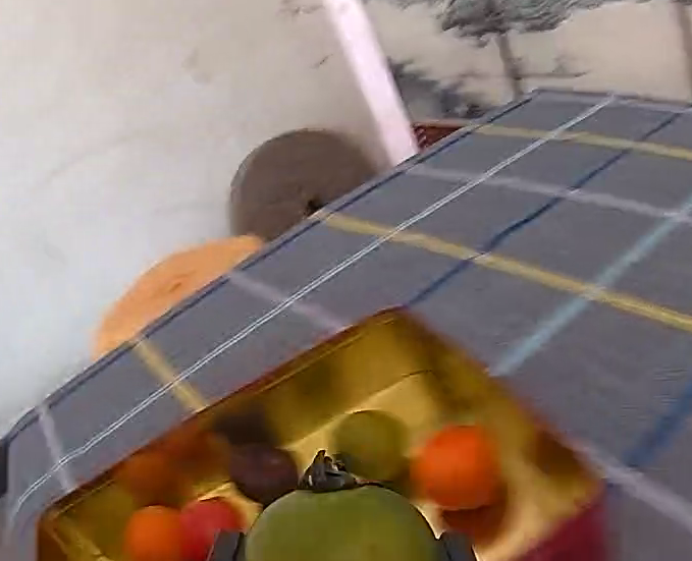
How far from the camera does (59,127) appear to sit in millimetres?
1492

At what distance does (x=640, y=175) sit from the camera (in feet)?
1.55

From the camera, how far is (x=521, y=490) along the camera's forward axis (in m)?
0.26

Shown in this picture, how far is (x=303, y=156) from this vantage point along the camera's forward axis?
1755 mm

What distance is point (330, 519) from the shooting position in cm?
10.2

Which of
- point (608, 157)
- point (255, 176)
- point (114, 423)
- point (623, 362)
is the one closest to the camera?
point (623, 362)

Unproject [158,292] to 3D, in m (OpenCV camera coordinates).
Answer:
(-0.325, 0.015, 1.062)

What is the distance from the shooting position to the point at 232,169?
5.787 feet

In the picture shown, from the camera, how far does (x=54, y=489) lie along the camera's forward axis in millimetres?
395

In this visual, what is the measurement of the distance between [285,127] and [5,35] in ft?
2.78

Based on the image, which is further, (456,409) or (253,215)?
(253,215)

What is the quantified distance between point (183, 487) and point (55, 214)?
55.99 inches

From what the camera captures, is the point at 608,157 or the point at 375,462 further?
the point at 608,157

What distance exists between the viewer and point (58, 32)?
4.668ft

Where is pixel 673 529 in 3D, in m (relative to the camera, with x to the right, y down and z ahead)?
(0.133, 0.095, 0.213)

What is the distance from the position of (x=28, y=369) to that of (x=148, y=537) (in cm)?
153.0

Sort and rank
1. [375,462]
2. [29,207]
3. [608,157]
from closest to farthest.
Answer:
[375,462] < [608,157] < [29,207]

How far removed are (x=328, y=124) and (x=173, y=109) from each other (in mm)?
481

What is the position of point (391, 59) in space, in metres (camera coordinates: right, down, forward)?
(0.133, -0.658, 1.774)

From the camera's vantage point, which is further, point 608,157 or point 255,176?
point 255,176

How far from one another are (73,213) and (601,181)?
4.691 ft

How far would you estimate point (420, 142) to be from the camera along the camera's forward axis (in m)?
1.91

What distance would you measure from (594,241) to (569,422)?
6.80 inches
